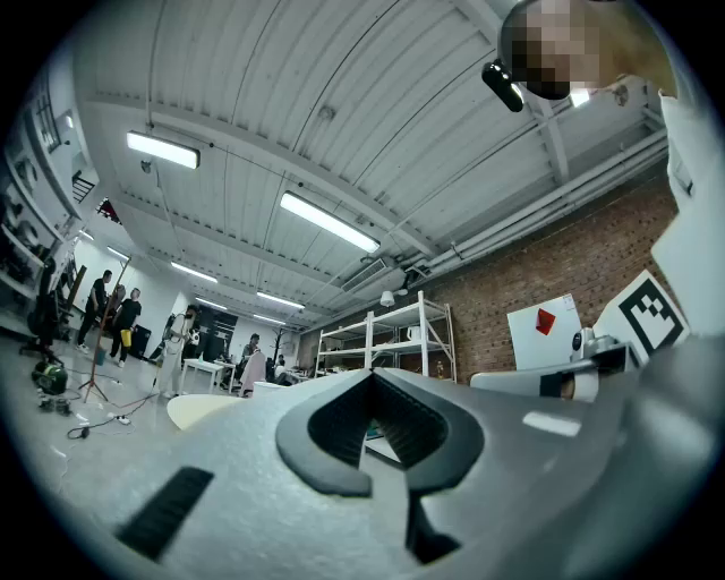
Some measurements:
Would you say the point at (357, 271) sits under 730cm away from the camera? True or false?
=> true
